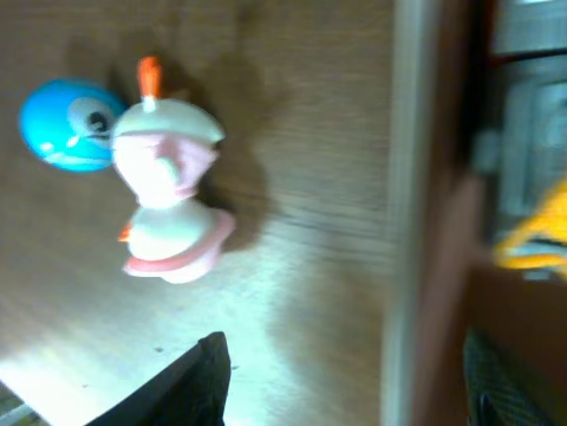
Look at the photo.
A tool is carried from the pink-and-white toy straight over to the blue ball. Does it head right or left in the picture?
(A) right
(B) left
B
Suppose the pink-and-white toy were carried across to the other side of the gripper. Would the gripper then be to the right of it, as the camera sees it?
(A) yes
(B) no
B
If the gripper moved left, as seen from its wrist camera, would that carry it toward the blue ball?
(A) no
(B) yes
B
